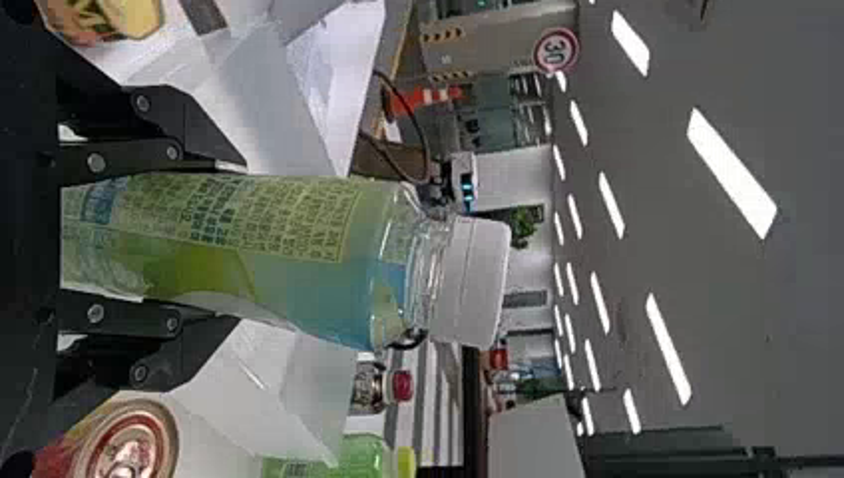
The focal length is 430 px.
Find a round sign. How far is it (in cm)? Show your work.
Location: (554, 50)
Endpoints: (534, 50), (578, 50)
Size in pixels = 578 − 534 = 44 px
Actual size ≈ 43.2 cm
Depth = focal length × actual size ÷ size in pixels = 430 × 43.2 ÷ 44 = 422.2 cm
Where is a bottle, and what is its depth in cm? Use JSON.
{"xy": [311, 253], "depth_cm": 10.9}
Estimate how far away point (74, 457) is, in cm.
22.9
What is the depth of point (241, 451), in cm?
40.8
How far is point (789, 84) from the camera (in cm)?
244.8
